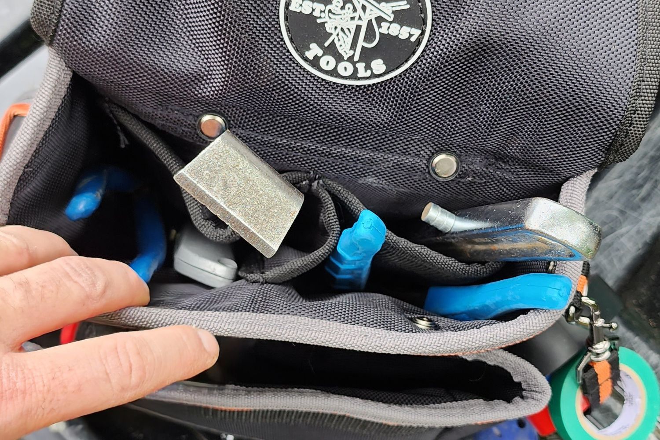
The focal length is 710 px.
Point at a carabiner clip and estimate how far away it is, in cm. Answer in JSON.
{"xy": [595, 335], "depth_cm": 26.4}
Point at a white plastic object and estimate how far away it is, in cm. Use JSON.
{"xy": [204, 258], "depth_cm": 27.7}
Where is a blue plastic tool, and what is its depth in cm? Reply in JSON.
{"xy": [500, 296], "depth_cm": 24.4}
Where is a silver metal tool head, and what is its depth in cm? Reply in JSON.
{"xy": [515, 231], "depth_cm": 22.8}
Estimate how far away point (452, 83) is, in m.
0.237
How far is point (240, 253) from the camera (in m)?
0.292
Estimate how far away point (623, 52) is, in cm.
23.3
